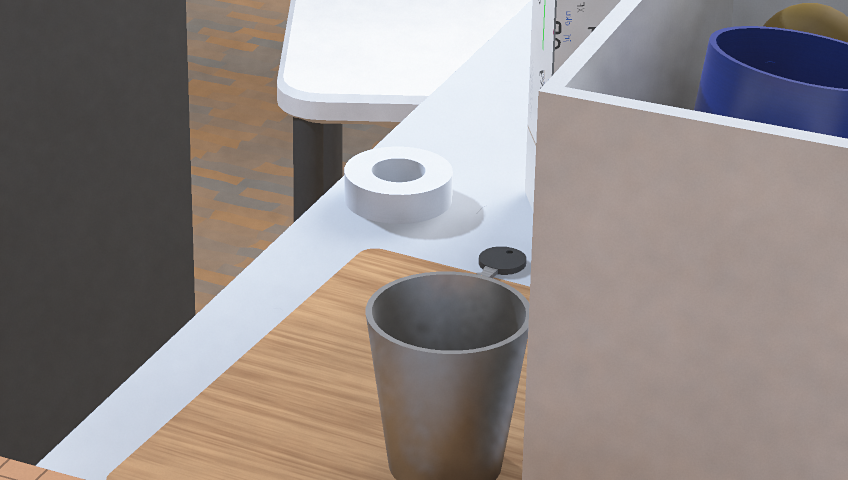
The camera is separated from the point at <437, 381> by 114.9 centimeters.
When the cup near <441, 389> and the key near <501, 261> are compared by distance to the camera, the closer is the cup.
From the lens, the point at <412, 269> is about 139.1 centimeters away.
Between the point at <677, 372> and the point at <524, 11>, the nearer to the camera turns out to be the point at <677, 372>.
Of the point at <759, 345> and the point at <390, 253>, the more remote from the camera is the point at <390, 253>.
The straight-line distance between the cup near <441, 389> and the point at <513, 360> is 3.7 centimeters.
